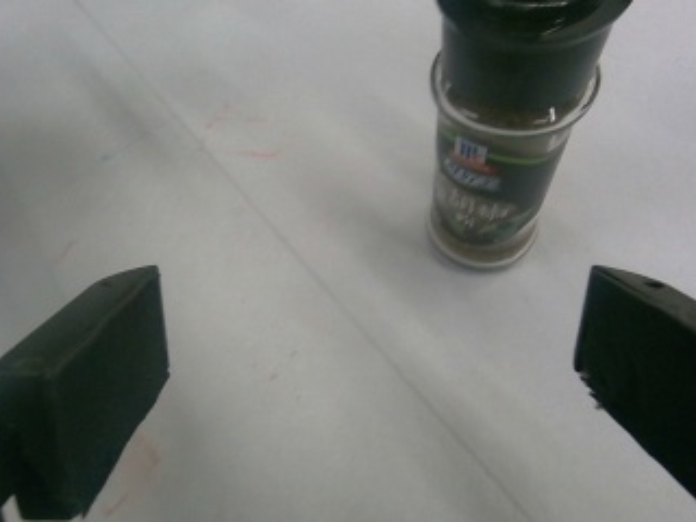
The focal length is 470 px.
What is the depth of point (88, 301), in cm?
7.6
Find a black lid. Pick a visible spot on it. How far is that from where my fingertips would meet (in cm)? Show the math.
Where the fingertips would meet: pixel (365, 288), depth ≈ 11.2 cm
Black lid: pixel (523, 44), depth ≈ 9.6 cm
Ahead = object depth − fingertip depth = 9.6 − 11.2 = -1.6 cm
Right of the fingertips ≈ 3.1 cm
Down from the fingertips ≈ -5.1 cm
Distance = √(ahead² + right² + down²) = √((-1.6)² + 3.1² + (-5.1)²) = 6.2 cm
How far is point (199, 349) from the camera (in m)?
0.183
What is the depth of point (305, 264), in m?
0.195
